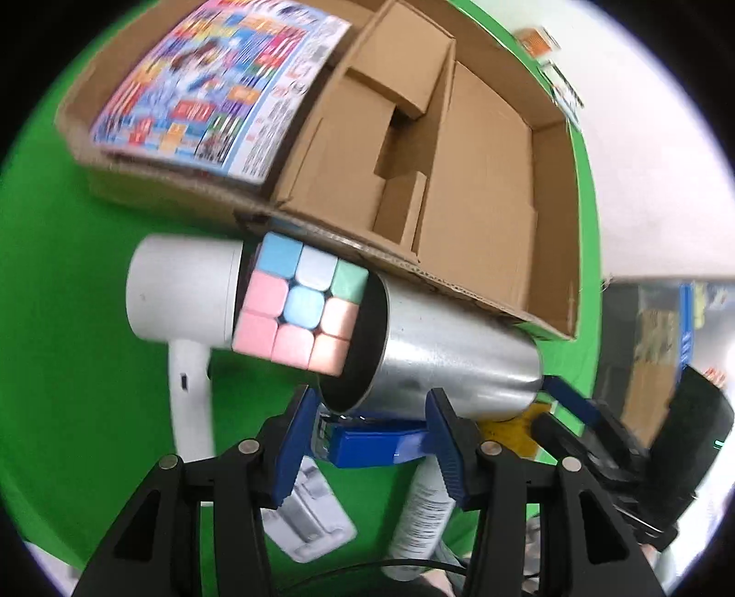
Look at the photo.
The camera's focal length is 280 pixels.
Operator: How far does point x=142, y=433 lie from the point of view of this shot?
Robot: about 12.7 centimeters
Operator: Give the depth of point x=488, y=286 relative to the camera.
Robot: about 24.1 centimeters
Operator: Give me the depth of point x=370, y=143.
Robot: about 15.9 centimeters
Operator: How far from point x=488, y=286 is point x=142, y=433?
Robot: about 29.7 centimeters
